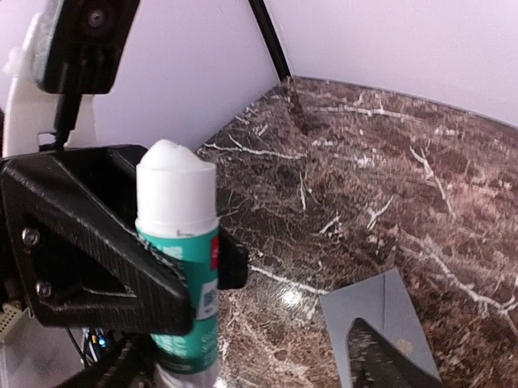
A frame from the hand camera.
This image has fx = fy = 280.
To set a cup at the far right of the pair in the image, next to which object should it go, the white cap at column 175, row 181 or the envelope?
the envelope
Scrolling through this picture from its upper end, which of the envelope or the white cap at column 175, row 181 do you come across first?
the white cap
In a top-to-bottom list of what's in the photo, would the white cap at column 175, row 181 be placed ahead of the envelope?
yes
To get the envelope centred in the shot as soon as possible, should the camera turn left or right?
right
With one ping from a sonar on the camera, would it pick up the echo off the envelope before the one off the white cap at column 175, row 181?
no
